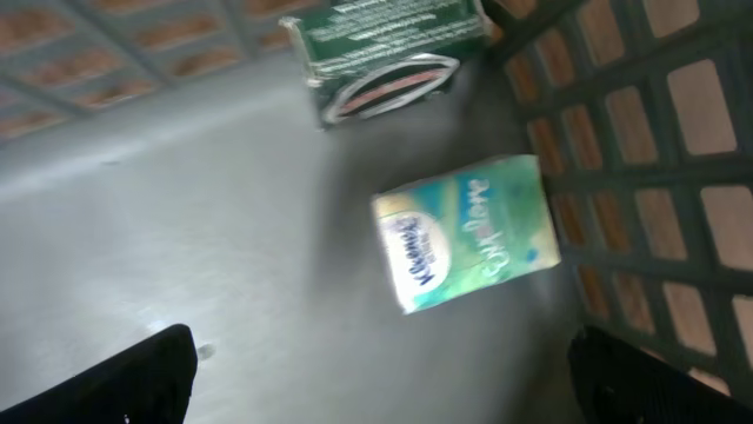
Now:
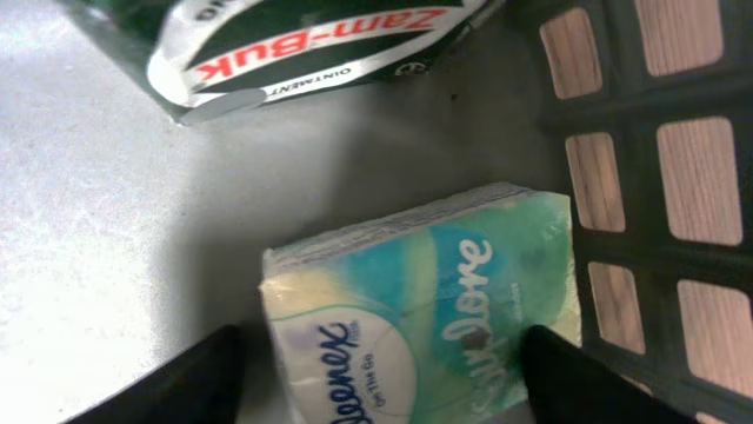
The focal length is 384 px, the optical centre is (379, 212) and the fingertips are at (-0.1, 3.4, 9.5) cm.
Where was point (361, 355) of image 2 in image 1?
[421, 235]
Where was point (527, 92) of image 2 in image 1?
[503, 101]
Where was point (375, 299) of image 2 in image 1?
[427, 208]
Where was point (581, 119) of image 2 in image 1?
[532, 112]
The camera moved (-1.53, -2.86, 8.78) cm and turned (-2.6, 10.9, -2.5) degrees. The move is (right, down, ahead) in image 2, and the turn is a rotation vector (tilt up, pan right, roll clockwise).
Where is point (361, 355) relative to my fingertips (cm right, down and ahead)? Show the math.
Match in image 1: (421, 235)
Lens distortion: small
With the camera's turn undone = (421, 235) rotated by (2.6, -10.9, 2.5) degrees = (347, 218)
Parallax in y = 218 - 355 = -137 px
Pixels from centre = 218 - 212 = 6 px
Depth = (focal length · move down - pixels from centre · move ahead) / parallax = (384 · (-2.86) - 6 · 8.78) / (-137) = (-1098.24 - 52.68) / (-137) = -1150.92 / (-137) = 8.4 cm
Right of the camera = (x - centre x) · depth / focal length = (361 - 379) · 8.4 / 384 = -0.4 cm
Down from the camera = (y - centre y) · depth / focal length = (355 - 212) · 8.4 / 384 = 3.1 cm
From the fingertips = (right, down, depth) - fingertips = (-0.4, 3.1, 8.4) - (-0.1, 3.4, 9.5) = (-0.3, -0.3, -1.1) cm
If I closed now, would that point be between the fingertips? yes
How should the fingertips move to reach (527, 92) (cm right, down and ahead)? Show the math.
Match in image 1: (503, 101)
Lens distortion: small
With the camera's turn undone = (503, 101) rotated by (2.6, -10.9, 2.5) degrees = (432, 91)
Parallax in x = 432 - 527 = -95 px
Pixels from centre = 432 - 379 = 53 px
Depth = (focal length · move right - pixels from centre · move ahead) / parallax = (384 · (-1.53) - 53 · 8.78) / (-95) = (-587.52 - 465.34) / (-95) = -1052.86 / (-95) = 11.1 cm
Right of the camera = (x - centre x) · depth / focal length = (527 - 379) · 11.1 / 384 = 4.3 cm
Down from the camera = (y - centre y) · depth / focal length = (92 - 212) · 11.1 / 384 = -3.5 cm
From the fingertips = (right, down, depth) - fingertips = (4.3, -3.5, 11.1) - (-0.1, 3.4, 9.5) = (4.4, -6.9, 1.6) cm
If I closed now, would that point be between the fingertips? no
